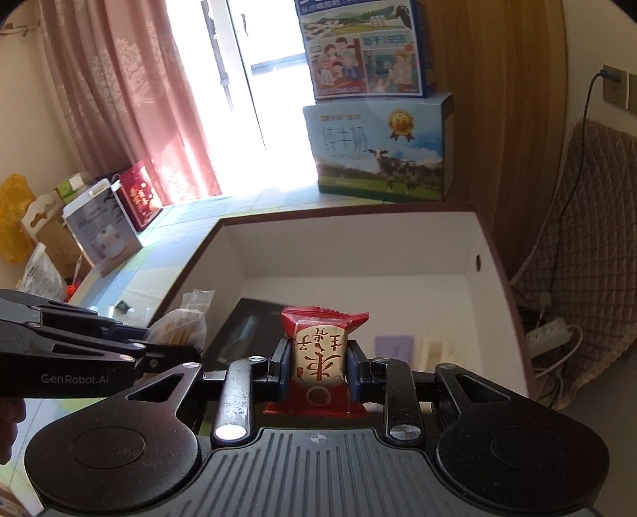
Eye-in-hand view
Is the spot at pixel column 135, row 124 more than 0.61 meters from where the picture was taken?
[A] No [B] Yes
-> B
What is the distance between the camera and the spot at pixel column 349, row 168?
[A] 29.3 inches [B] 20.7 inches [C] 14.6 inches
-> B
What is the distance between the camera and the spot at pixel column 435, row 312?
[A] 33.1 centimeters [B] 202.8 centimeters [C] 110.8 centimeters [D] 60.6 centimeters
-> A
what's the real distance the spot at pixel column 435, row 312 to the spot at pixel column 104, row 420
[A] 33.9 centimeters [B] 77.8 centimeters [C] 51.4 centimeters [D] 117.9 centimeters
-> A
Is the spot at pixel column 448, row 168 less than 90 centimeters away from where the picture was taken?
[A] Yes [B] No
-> A
